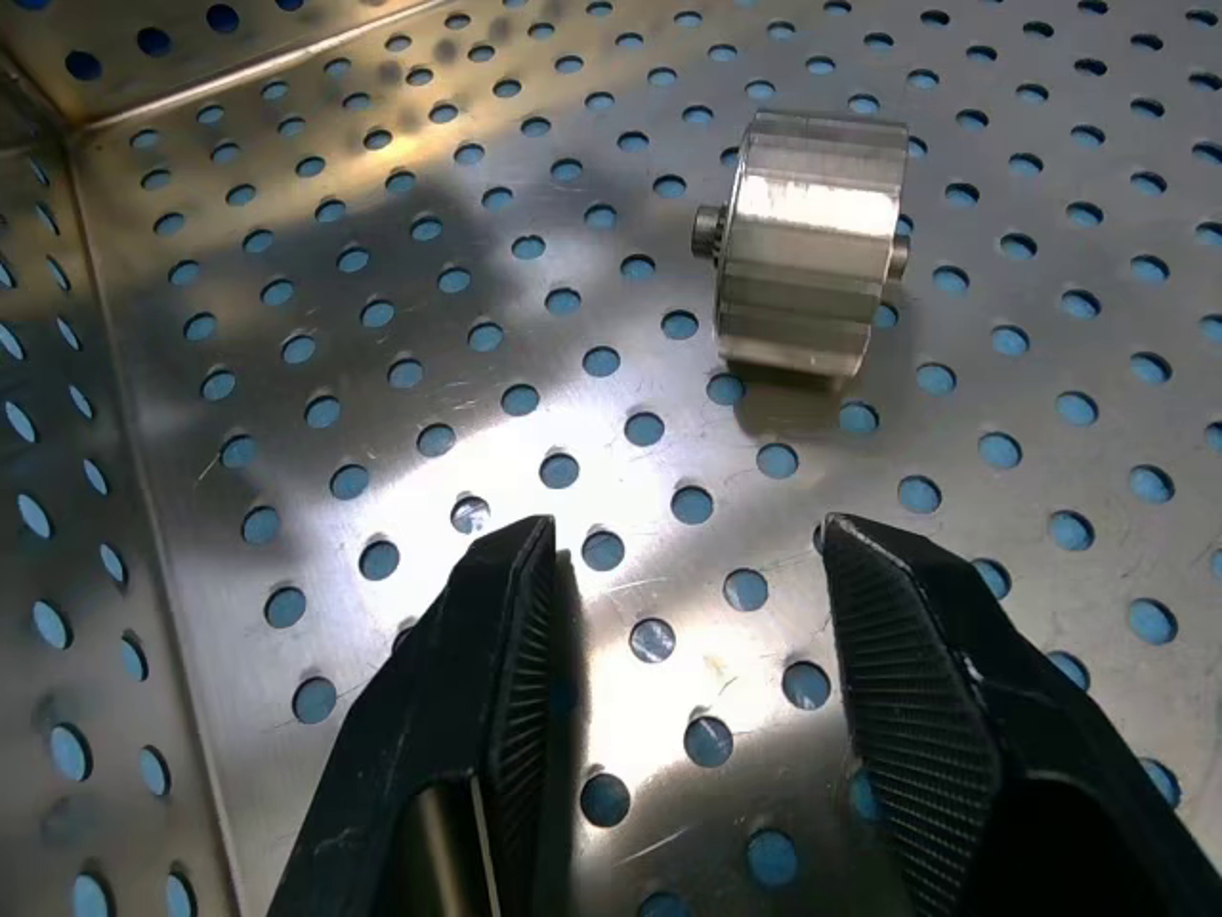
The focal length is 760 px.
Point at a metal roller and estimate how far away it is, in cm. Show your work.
Pixel: (804, 247)
Edges: (788, 368), (811, 115)
Size in the image = √((811 − 788)² + (368 − 115)²) = 254 px
Physical size ≈ 3.8 cm
Depth = focal length × physical size ÷ size in the image = 760 × 3.8 ÷ 254 = 11.4 cm
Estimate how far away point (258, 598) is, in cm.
11.3
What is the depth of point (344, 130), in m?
0.16
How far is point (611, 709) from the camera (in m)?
0.10
